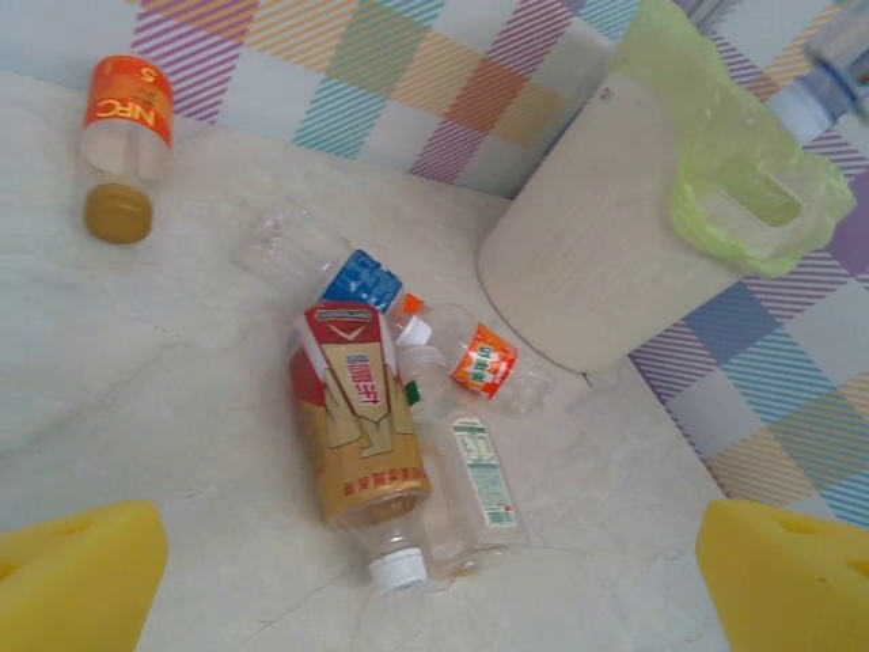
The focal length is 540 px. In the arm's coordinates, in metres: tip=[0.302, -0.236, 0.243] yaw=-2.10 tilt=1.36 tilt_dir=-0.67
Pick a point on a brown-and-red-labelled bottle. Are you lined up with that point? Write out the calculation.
Brown-and-red-labelled bottle: at (128, 114)
Where the gripper would land if lowered vertically: below the image
Gap right in the image ~ -0.154 m
Gap up in the image ~ 0.331 m
Image right, in the arm's axes = (cos(yaw), sin(yaw)) = (cos(-2.10), sin(-2.10)) = (-0.505, -0.863)
Image up, in the arm's axes = (-sin(yaw), cos(yaw)) = (0.863, -0.505)
Move = gap right * image right + gap up * image up = -0.154 * (-0.505, -0.863) + 0.331 * (0.863, -0.505) = (0.363, -0.034) m
Goal = tip + move = (0.302, -0.236) + (0.363, -0.034) = (0.665, -0.270) m
Length of the move = sqrt(0.363**2 + (-0.034)**2) = 0.365 m
Lined up (within 0.02 m)? 0.365 >= 0.02, so no
